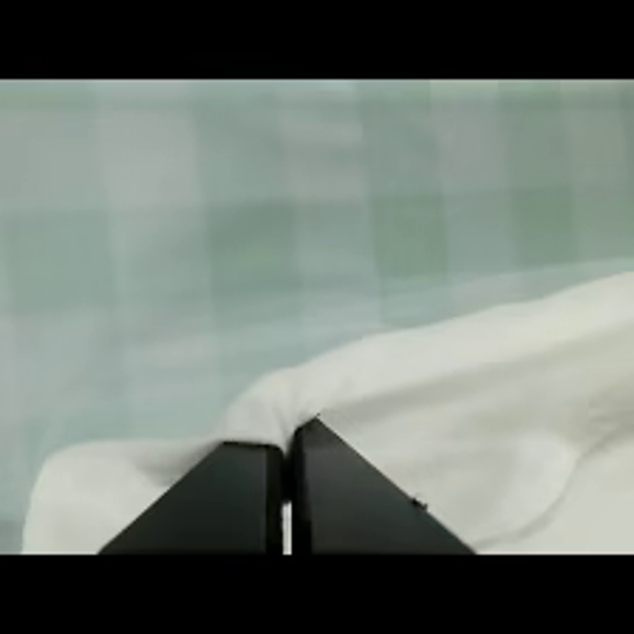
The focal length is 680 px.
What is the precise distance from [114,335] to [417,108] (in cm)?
17.5

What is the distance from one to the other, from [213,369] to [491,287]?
14.2 centimetres

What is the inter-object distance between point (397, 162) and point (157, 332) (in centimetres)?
13.6

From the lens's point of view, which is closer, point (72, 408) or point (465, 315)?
point (72, 408)

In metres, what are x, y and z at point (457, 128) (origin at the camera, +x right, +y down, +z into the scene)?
(0.078, -0.096, 0.327)

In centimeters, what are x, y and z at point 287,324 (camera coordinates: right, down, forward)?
(-0.3, -0.2, 29.4)

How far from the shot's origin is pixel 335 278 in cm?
30.2

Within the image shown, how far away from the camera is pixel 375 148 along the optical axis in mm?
312

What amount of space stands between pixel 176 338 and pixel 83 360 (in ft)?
0.12

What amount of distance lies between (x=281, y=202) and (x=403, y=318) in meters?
0.08

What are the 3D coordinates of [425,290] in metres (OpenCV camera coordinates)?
(0.061, -0.018, 0.318)

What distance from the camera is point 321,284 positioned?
300 millimetres

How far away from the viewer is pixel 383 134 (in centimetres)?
31.4

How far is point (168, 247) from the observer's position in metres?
0.28

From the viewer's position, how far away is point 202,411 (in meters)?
0.28

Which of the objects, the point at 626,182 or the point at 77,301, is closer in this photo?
the point at 77,301

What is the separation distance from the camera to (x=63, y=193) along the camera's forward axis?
0.869 ft

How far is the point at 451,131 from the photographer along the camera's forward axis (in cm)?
32.6

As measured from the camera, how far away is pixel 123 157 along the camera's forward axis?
0.27 meters

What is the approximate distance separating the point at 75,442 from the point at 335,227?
0.14 meters

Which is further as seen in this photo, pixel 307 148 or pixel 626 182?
pixel 626 182
